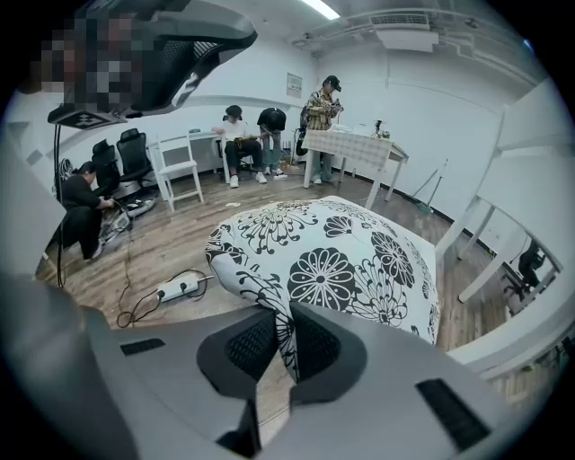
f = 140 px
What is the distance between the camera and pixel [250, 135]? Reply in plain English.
Depth: 2.03 meters.
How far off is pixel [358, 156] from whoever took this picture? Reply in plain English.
Looks like 1.14 meters.
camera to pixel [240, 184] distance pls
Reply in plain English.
It's 1.90 meters away.
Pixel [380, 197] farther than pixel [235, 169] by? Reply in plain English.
by 0.30 meters
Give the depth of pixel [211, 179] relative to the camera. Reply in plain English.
2.12 meters.
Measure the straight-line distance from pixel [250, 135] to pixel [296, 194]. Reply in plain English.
My estimate is 1.47 meters.
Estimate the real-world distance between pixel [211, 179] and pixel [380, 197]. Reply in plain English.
Somewhere around 2.96 meters.
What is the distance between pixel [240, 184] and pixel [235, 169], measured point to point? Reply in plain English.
Roughly 0.24 meters in a straight line.
